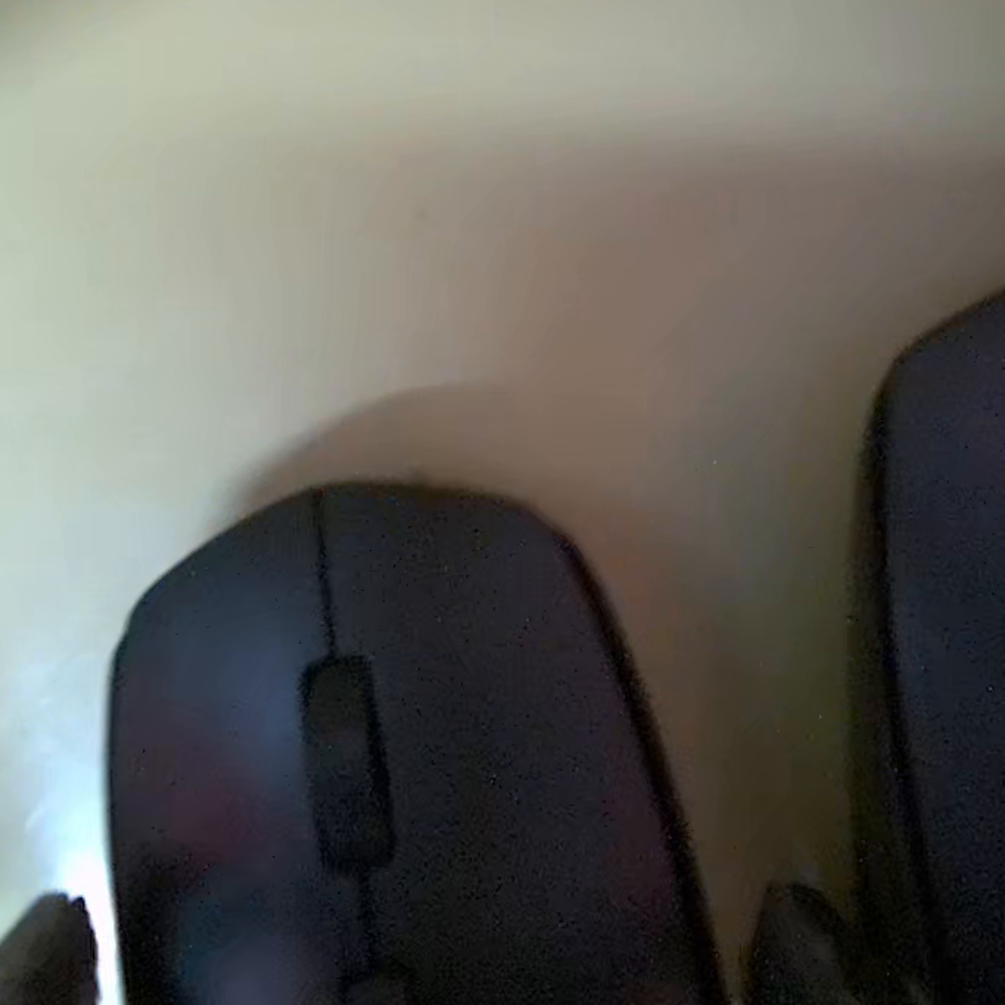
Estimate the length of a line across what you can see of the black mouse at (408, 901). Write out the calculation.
Physical size ~ 5.2 cm
Opposite edges: (120, 936), (693, 868)
Apparent size = sqrt((693 - 120)**2 + (936 - 868)**2) = 577 px
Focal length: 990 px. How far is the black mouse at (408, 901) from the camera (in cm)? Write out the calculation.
Distance from the camera = focal length * physical size / apparent size = 990 * 5.2 / 577 = 8.9 cm
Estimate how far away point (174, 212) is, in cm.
11.8
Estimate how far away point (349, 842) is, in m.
0.087
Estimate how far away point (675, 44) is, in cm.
11.0
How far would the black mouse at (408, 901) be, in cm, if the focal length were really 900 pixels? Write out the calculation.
Distance from the camera = focal length * physical size / apparent size = 900 * 5.2 / 577 = 8.1 cm
